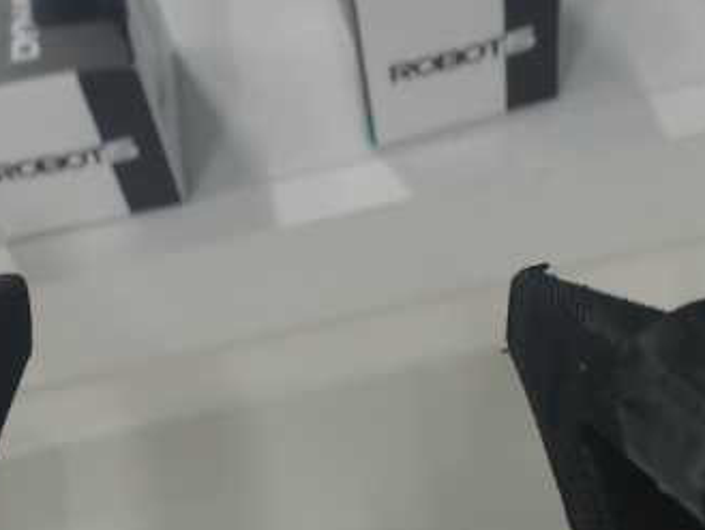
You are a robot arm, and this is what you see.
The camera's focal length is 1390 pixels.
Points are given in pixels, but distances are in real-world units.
**Question:** Next, the distance between the point at 67,228 and the point at 183,445. Roughly is fine.
**Answer:** 8 centimeters

**Question:** Please estimate how far the point at 562,106 lies from the point at 174,168. Roughly is fine.
**Answer:** 10 centimeters

**Question:** Tell me the distance between the camera and the point at 110,43. Roughly is fine.
**Answer:** 31 centimeters

**Question:** What's the distance between the point at 110,43 and the point at 406,76? Roughly is fine.
**Answer:** 7 centimeters

**Question:** What's the depth of the point at 67,228 in this frame? Roughly is fine.
**Answer:** 35 centimeters

**Question:** Please report the distance between the lens and the point at 174,168. Roughly is fine.
**Answer:** 34 centimeters

**Question:** Work out whether the point at 406,76 or the point at 183,445 is the more distant one.
**Answer:** the point at 183,445

**Question:** Need depth of the point at 562,106 from the camera. Roughly is fine.
**Answer:** 36 centimeters

